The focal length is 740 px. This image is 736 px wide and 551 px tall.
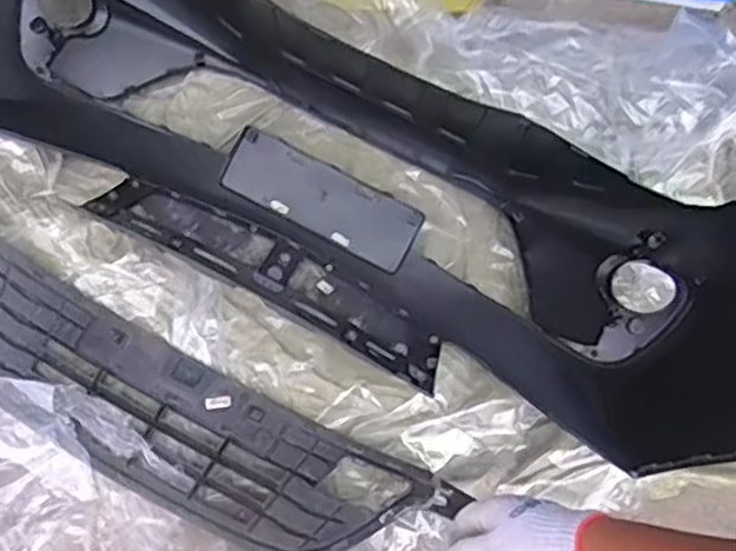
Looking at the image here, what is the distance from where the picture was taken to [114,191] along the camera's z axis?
148.8 centimetres

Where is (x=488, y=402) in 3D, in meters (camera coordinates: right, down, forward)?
(0.244, 0.263, 1.522)

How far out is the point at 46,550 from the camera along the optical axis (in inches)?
51.79

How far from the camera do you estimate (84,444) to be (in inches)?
53.44

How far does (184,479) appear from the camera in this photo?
4.493 ft

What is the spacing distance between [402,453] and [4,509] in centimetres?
76.4

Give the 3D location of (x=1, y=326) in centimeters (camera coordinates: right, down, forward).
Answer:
(-71.0, 10.0, 138.2)

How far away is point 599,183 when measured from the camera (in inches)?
59.77

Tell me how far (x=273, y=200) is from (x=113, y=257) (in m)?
0.359

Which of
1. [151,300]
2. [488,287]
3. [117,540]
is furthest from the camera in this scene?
[488,287]

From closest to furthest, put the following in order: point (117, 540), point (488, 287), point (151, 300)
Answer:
point (117, 540) < point (151, 300) < point (488, 287)

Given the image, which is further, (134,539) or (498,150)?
(498,150)

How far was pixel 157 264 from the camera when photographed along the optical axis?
1.507m

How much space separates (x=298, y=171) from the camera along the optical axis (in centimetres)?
160.9

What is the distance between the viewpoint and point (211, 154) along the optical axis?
5.163 feet

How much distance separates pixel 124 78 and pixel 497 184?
0.844 meters

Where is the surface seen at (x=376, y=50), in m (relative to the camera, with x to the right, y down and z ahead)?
(0.015, -0.514, 1.720)

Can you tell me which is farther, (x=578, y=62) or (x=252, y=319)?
(x=578, y=62)

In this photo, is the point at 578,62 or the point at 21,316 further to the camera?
the point at 578,62

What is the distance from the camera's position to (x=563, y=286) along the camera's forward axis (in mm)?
1570

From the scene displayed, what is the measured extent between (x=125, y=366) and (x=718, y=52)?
1440 mm

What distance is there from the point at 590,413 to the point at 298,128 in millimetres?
883

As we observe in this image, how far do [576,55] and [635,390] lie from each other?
0.837m
